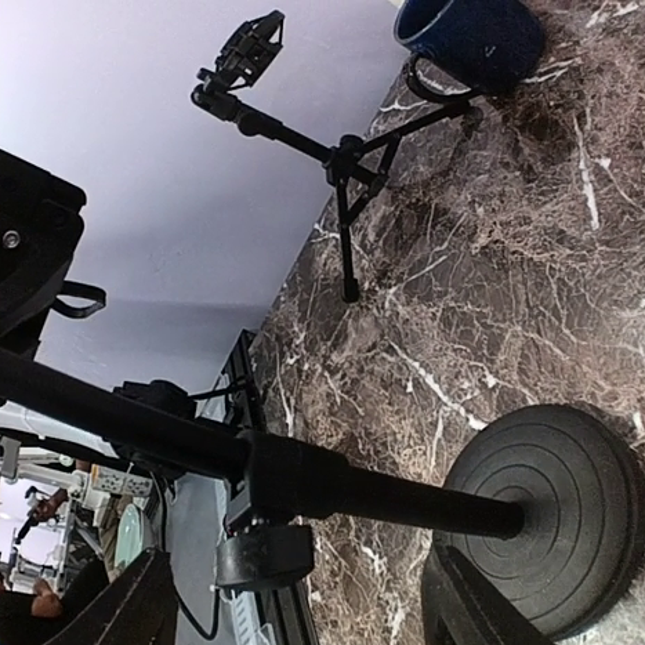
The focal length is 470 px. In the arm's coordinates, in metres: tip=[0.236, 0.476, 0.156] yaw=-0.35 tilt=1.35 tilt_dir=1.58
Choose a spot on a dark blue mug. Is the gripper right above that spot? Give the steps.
Dark blue mug: pixel (486, 42)
Going straight down, the gripper lands at: (578, 578)
Gap right in the picture ≈ 0.095 m (measured parallel to the ground, though from here the point appears left of the landing spot)
Gap up in the picture ≈ 0.302 m
Picture right, in the arm's axes = (cos(yaw), sin(yaw)) = (cos(-0.35), sin(-0.35)) = (0.939, -0.343)
Picture up, in the arm's axes = (-sin(yaw), cos(yaw)) = (0.343, 0.939)
Move = gap right × picture right + gap up × picture up = 0.095 × (0.939, -0.343) + 0.302 × (0.343, 0.939) = (0.193, 0.251) m
New position = tip + move = (0.236, 0.476) + (0.193, 0.251) = (0.429, 0.727) m
Distance to move = √(0.193² + 0.251²) = 0.317 m
Lined up (within 0.02 m)? 0.317 ≥ 0.02, so no
